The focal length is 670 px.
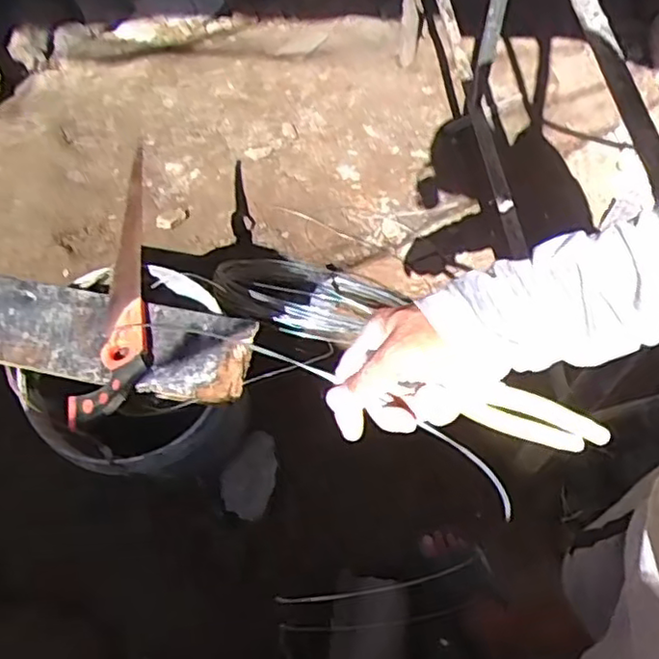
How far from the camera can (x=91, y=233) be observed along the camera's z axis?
1.651 meters

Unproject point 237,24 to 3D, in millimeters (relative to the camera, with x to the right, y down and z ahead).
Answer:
(-317, -1049, 2296)

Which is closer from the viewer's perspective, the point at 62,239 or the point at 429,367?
the point at 429,367

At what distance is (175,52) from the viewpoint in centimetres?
218.4

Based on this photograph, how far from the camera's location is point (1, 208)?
1613 mm

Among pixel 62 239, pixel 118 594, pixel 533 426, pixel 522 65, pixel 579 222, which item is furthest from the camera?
pixel 522 65

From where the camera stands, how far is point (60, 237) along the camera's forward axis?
162.2 cm

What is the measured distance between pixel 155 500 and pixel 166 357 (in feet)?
1.302

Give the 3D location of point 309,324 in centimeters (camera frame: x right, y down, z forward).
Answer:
(-3.4, -0.9, 114.4)

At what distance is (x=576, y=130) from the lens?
6.792ft

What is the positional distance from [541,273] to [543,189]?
1407 millimetres

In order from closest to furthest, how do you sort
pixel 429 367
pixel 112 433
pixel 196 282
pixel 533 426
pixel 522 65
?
pixel 429 367 < pixel 533 426 < pixel 112 433 < pixel 196 282 < pixel 522 65

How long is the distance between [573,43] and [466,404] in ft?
6.709

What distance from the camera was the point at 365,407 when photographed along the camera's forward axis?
471 millimetres

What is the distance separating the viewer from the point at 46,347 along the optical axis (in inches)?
37.78

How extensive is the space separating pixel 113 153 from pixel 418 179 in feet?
2.735

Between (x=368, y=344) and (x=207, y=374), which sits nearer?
(x=368, y=344)

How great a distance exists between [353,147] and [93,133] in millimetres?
729

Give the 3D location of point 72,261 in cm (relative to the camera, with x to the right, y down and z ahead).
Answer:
(-61.2, -16.2, 159.0)

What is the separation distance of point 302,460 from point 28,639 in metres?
0.549

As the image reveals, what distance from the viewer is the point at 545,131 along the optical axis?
6.606ft

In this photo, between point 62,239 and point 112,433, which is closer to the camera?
point 112,433

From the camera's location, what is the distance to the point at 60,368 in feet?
3.146
